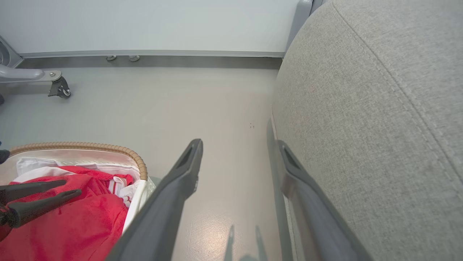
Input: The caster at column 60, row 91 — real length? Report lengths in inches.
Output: 2.5 inches
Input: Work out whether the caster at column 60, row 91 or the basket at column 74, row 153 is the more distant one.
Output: the caster
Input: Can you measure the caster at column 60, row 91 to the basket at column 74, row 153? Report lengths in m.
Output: 0.362 metres
